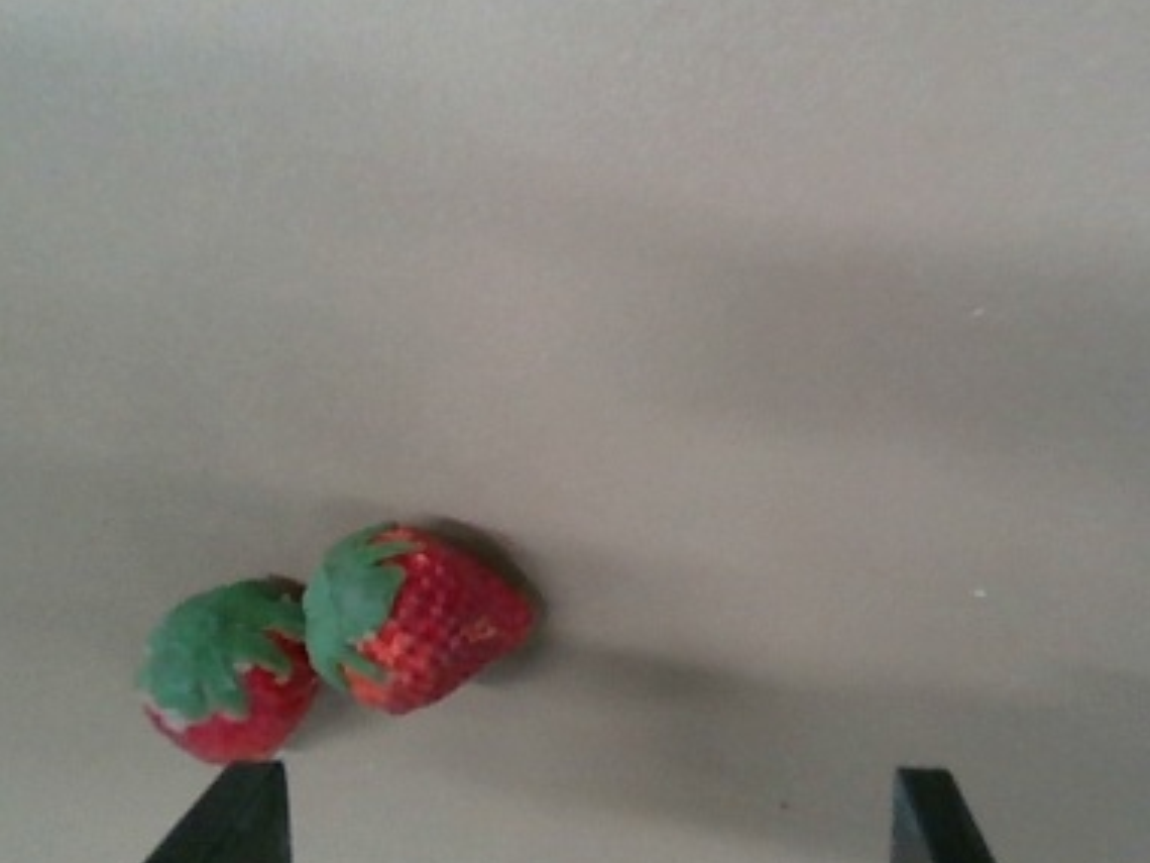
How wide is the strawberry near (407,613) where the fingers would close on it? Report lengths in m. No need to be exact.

approx. 0.03 m

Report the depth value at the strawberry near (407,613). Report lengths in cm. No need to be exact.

approx. 20 cm

